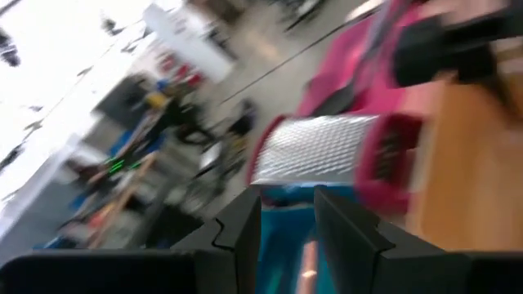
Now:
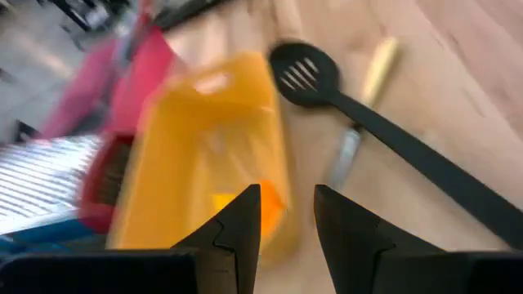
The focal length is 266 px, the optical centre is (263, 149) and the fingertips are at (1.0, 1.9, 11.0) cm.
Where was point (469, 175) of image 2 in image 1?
out of view
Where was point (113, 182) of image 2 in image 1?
[386, 159]
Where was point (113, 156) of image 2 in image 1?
[386, 138]
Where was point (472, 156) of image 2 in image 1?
out of view
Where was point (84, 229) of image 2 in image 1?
[358, 200]
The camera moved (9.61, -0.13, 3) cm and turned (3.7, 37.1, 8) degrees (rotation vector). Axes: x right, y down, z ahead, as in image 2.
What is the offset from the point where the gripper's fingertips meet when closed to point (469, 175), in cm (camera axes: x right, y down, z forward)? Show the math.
Match in image 1: out of view, so can't triangulate
Depth ≈ 18.9 cm
Right of the camera ≈ 14.8 cm
Down from the camera ≈ 1.9 cm
From the fingertips = (right, down, depth) − fingertips = (14.8, 1.9, 18.9) − (1.0, 1.9, 11.0) = (13.8, 0.0, 7.9) cm
Would the fingertips close on that exact spot? no
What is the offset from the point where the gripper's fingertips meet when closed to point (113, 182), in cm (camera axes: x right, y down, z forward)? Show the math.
Match in image 1: (386, 159)
Lens distortion: small
Corrected for the turn = (386, 159) rotated by (-3.7, -37.1, -8) degrees = (207, 171)
Shift in x = 207 − 113 = 94 px
Pixels from centre = 207 − 263 = -56 px
Depth = (focal length × move right − pixels from centre × move ahead) / shift = (266 × 9.61 − (-56) × 3) / 94 = (2556.26 − (-168)) / 94 = 2724.26 / 94 = 29.0 cm
Right of the camera ≈ -16.6 cm
Down from the camera ≈ 3.6 cm
From the fingertips = (right, down, depth) − fingertips = (-16.6, 3.6, 29.0) − (1.0, 1.9, 11.0) = (-17.6, 1.7, 18.0) cm
Would the fingertips close on that exact spot? no
